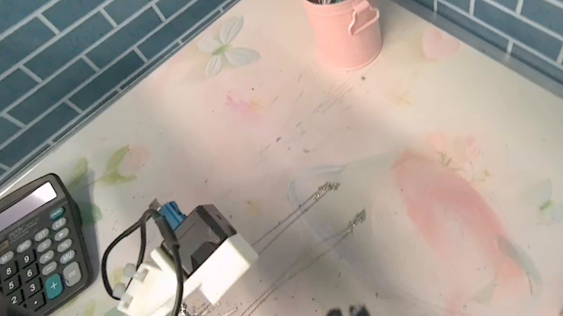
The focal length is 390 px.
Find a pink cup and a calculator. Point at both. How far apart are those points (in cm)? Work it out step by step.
Pink cup: at (346, 22), depth: about 46.4 cm
Calculator: at (23, 238), depth: about 46.0 cm
Gap in the image plane: about 45.2 cm
Depth gap = 46.4 - 46.0 = 0.4 cm
Straight-line distance = sqrt(gap in the image plane^2 + depth gap^2) = sqrt(45.2^2 + 0.4^2) = 45.2 cm
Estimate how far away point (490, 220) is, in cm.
40.9
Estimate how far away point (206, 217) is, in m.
0.230
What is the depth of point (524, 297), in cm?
36.8
